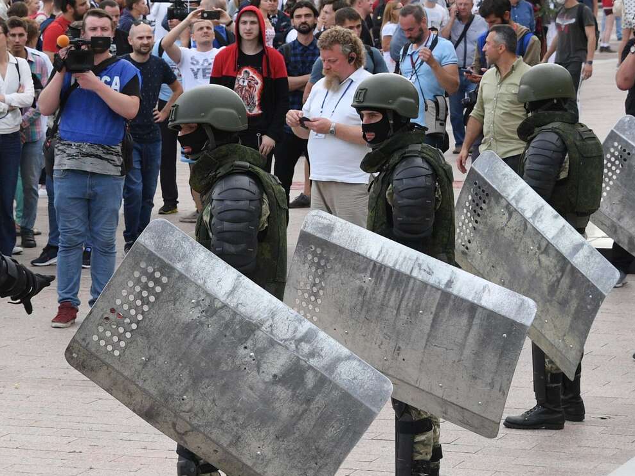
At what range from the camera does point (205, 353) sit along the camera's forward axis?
17.5 feet

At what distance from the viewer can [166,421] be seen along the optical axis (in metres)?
5.38

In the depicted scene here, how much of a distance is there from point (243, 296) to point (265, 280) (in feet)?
2.09

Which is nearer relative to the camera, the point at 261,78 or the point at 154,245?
the point at 154,245

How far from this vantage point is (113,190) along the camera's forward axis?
10348 mm

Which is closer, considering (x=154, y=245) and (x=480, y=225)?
(x=154, y=245)

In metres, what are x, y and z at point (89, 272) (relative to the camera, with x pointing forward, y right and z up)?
(12.40, -1.71, -0.26)

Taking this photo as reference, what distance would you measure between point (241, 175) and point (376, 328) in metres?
0.91

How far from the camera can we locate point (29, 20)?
12.7 m

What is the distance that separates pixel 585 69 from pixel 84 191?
32.3ft

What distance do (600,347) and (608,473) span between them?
9.25ft

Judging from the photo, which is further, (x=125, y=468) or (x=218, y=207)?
(x=125, y=468)

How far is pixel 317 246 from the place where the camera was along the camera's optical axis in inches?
254

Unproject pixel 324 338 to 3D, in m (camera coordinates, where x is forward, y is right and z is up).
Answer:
(5.36, 0.02, -0.32)

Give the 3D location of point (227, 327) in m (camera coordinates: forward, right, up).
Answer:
(5.33, -0.29, -0.29)

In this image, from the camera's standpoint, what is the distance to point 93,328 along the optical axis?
534 centimetres

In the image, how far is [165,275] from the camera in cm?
533

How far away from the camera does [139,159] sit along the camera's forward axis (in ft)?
41.3

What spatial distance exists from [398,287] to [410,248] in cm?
16

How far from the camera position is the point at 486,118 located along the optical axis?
11514mm

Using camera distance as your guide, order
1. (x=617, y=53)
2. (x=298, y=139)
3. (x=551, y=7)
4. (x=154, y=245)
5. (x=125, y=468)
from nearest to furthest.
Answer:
(x=154, y=245)
(x=125, y=468)
(x=298, y=139)
(x=551, y=7)
(x=617, y=53)

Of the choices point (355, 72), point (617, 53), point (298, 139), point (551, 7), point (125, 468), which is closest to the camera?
point (125, 468)

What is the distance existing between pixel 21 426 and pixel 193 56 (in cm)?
643
